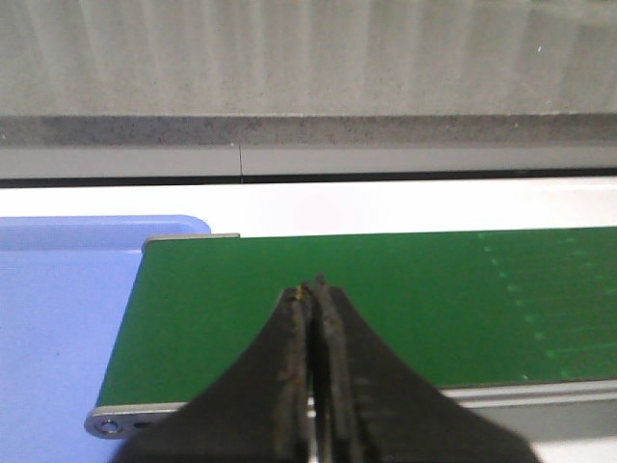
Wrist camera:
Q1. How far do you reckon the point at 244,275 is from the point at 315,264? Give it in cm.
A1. 5.6 centimeters

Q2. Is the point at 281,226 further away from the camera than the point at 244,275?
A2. Yes

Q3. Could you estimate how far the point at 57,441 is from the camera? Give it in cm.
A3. 31.9 centimeters

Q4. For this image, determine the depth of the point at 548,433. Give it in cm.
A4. 32.4 centimeters

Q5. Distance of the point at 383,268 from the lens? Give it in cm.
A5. 36.7 centimeters

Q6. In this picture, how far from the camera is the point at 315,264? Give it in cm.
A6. 36.9 centimeters

